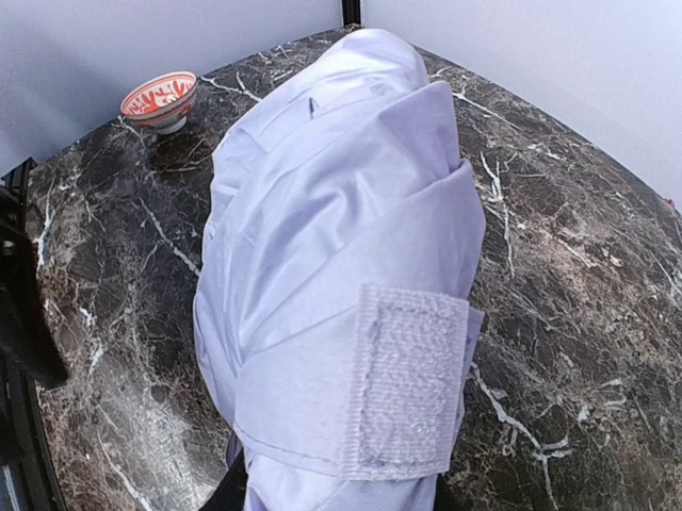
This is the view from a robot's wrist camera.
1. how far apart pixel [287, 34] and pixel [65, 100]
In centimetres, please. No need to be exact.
Around 46cm
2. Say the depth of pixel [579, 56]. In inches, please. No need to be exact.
Around 14in
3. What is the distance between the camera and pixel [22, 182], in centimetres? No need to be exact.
Around 45cm
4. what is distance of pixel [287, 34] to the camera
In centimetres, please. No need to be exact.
Around 67cm
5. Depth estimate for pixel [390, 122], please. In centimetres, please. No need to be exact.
Around 7cm
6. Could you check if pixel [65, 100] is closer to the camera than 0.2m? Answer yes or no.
No
